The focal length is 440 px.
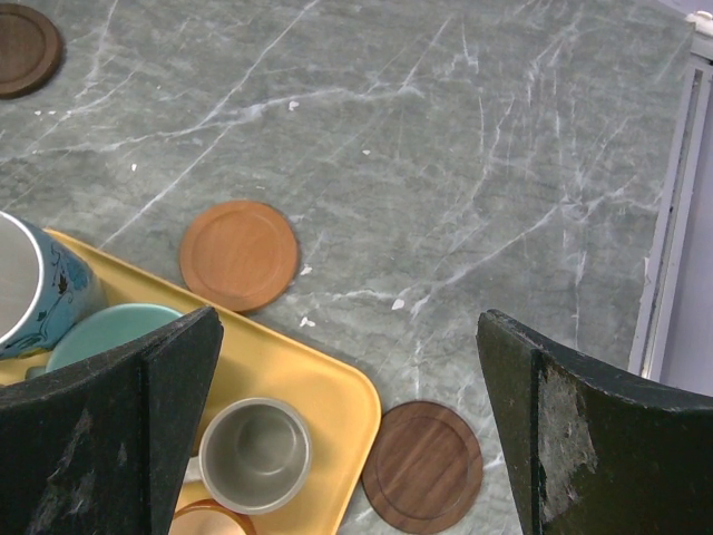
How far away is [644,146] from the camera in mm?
406

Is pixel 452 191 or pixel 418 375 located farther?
pixel 452 191

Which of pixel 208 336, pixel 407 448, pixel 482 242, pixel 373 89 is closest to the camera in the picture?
pixel 208 336

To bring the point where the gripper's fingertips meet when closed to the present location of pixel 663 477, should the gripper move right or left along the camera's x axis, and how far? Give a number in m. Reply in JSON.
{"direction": "right", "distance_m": 0.043}

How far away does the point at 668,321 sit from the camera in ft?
1.259

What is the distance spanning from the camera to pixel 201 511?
0.823 feet

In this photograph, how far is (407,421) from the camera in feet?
1.062

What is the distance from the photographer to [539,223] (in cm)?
37.7

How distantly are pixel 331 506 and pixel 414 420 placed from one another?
0.273 ft

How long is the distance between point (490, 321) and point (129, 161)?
33.5 centimetres

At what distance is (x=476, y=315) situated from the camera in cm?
35.2

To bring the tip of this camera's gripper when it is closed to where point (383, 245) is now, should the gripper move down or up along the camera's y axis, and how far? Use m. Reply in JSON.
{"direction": "up", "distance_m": 0.032}

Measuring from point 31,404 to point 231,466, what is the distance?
0.240m

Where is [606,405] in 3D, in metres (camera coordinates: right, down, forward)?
(0.039, 0.023, 0.070)

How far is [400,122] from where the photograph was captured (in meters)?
0.387

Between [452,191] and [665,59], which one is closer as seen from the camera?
[452,191]

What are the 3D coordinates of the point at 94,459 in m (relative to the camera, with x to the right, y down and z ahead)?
(-0.051, 0.037, 0.081)

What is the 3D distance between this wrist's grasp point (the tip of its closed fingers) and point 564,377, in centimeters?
7.7

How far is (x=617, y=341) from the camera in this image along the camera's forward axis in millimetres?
358

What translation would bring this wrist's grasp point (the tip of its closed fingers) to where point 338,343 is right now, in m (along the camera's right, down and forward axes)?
(-0.017, 0.044, 0.187)

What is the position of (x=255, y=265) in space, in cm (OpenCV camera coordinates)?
(-8.4, 0.1, 33.9)

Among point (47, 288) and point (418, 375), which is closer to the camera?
point (47, 288)

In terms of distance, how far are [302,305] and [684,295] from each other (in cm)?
34.5

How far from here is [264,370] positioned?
0.323 m

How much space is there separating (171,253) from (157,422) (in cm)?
26.0

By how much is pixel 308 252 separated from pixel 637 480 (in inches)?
11.93

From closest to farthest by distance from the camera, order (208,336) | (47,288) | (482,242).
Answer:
(208,336) < (47,288) < (482,242)
